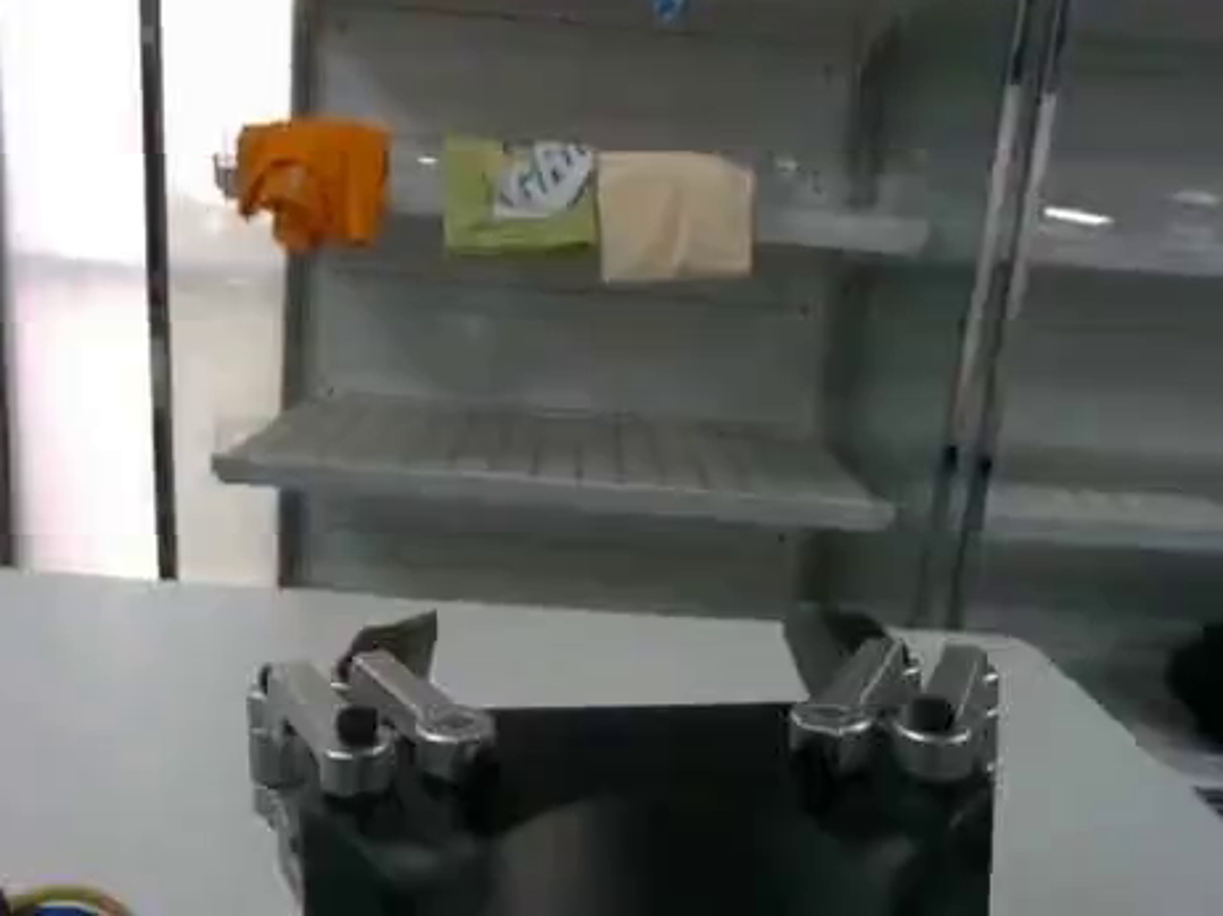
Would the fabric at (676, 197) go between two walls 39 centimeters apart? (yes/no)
Yes.

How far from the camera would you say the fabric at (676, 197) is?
107.1 centimeters.

